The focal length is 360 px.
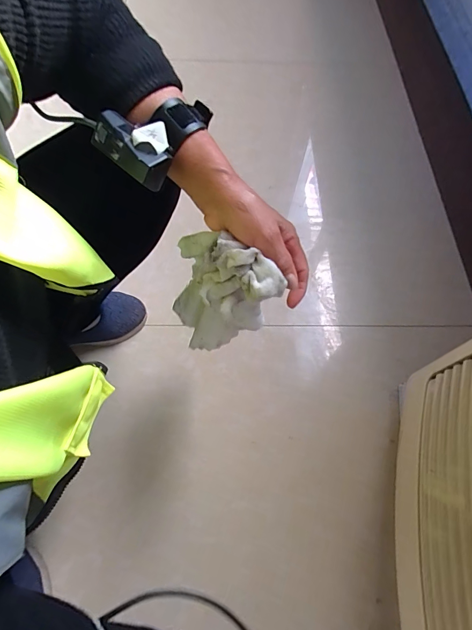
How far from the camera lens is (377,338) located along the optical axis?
0.686 m

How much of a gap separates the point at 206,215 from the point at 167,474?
418mm

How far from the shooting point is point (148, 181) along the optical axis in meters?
0.303

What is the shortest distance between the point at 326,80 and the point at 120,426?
1236 mm

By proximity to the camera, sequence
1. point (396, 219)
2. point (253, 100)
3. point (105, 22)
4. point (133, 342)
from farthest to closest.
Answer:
point (253, 100) > point (396, 219) > point (133, 342) > point (105, 22)

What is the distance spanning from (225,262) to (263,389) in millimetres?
361

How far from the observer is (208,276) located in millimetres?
341

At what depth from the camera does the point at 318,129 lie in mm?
1133

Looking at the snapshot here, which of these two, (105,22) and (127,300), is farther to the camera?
(127,300)

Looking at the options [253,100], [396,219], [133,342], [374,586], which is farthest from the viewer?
[253,100]

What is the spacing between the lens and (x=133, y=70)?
1.034ft

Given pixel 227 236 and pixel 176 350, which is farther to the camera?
pixel 176 350

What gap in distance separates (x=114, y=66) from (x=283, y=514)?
59.9cm

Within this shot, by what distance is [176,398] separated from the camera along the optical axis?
61.6 centimetres

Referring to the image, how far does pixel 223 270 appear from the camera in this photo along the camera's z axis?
1.099 feet

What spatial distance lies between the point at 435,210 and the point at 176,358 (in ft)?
2.159

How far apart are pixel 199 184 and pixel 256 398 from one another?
0.404 metres

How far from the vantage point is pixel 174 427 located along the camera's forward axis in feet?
1.942

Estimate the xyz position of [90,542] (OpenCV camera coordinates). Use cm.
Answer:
(-20.6, 32.2, 51.4)

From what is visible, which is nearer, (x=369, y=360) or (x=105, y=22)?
(x=105, y=22)

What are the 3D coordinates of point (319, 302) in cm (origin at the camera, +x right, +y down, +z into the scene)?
(16.5, -2.4, 71.7)

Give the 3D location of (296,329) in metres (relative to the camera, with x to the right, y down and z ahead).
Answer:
(0.115, 0.028, 0.688)

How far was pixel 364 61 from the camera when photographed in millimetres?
1146
